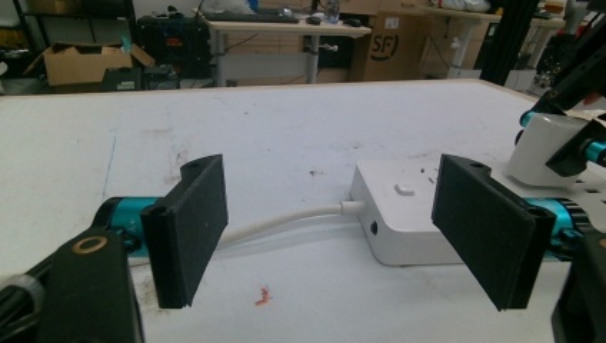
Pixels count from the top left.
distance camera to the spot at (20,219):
20.8 cm.
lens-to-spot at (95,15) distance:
236.3 cm.
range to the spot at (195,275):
7.9 cm.
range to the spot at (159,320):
15.6 cm.
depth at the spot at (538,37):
223.1 cm.
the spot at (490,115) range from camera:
47.2 cm.
